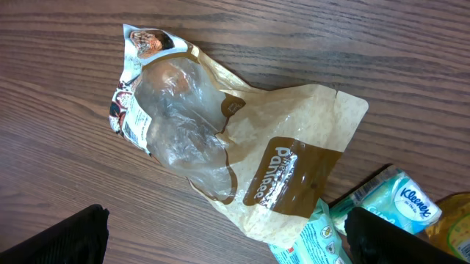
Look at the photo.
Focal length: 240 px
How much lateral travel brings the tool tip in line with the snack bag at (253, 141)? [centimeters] My estimate is 1.5 centimeters to the right.
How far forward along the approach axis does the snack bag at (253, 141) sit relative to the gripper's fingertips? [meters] Roughly 0.087 meters ahead of the tips.
